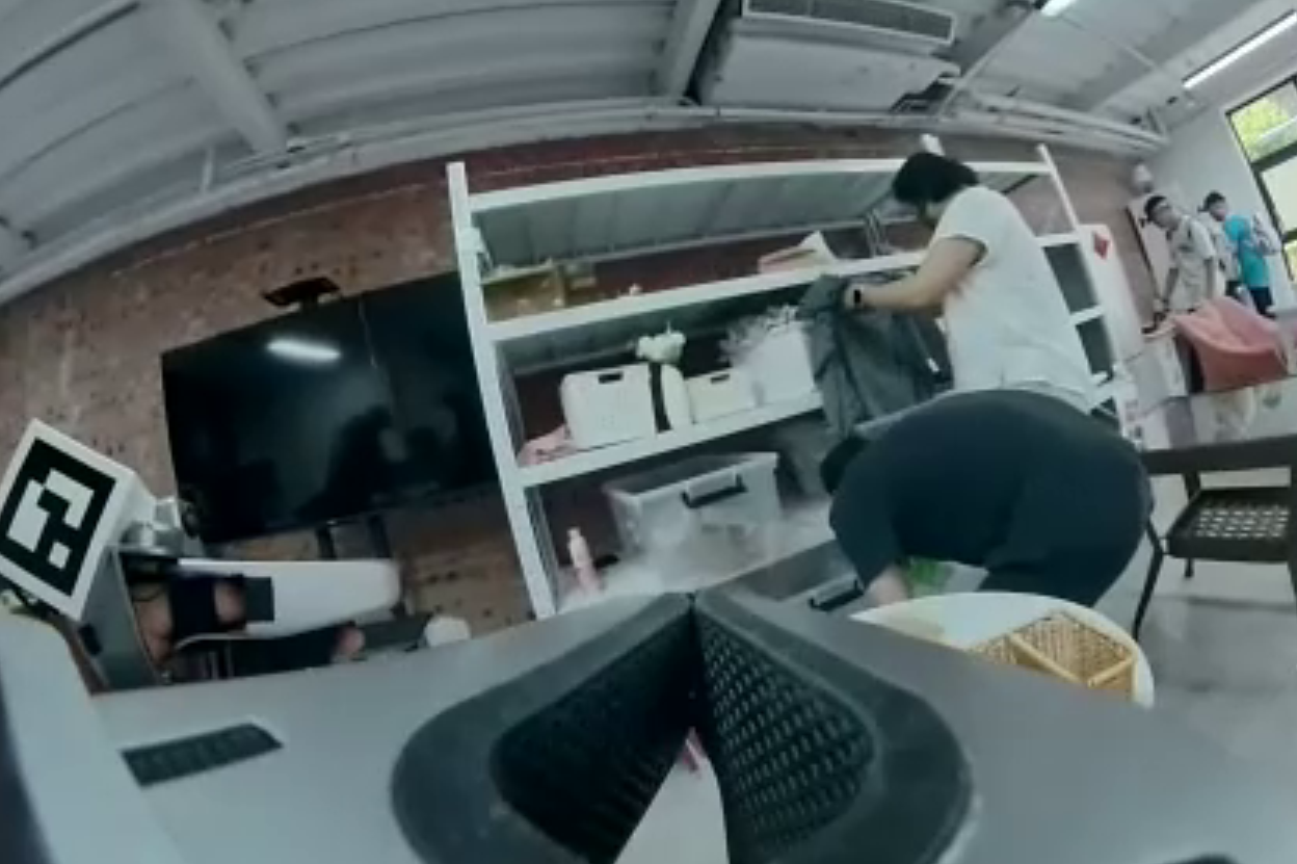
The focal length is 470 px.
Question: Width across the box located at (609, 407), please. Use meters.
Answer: 0.266 meters.

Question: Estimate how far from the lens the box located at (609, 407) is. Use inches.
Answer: 53.7 inches.

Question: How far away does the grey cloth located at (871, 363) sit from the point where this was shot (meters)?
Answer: 1.522 meters.

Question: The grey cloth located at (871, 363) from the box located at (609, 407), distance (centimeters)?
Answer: 86.5 centimeters.

